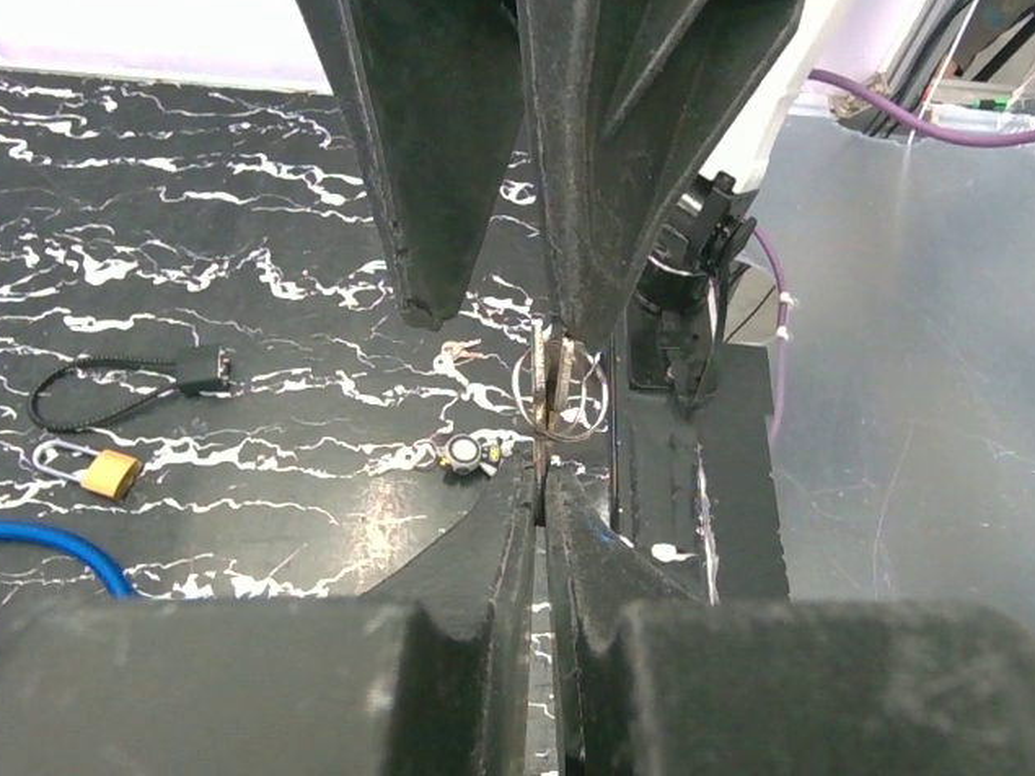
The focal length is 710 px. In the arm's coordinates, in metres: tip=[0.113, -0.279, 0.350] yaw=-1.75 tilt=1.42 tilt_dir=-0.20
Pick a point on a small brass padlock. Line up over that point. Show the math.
Small brass padlock: pixel (108, 475)
Where the gripper would land: (493, 700)
Error right in the image ≈ -0.266 m
Error up in the image ≈ 0.136 m
Image right, in the arm's axes = (cos(yaw), sin(yaw)) = (cos(-1.75), sin(-1.75)) = (-0.178, -0.984)
Image up, in the arm's axes = (-sin(yaw), cos(yaw)) = (0.984, -0.178)
Move = error right × image right + error up × image up = -0.266 × (-0.178, -0.984) + 0.136 × (0.984, -0.178) = (0.181, 0.238) m
New position = tip + move = (0.113, -0.279) + (0.181, 0.238) = (0.294, -0.041) m
Length of the move = √(0.181² + 0.238²) = 0.299 m
Lined up to begin with (within 0.02 m)? 0.299 ≥ 0.02, so no
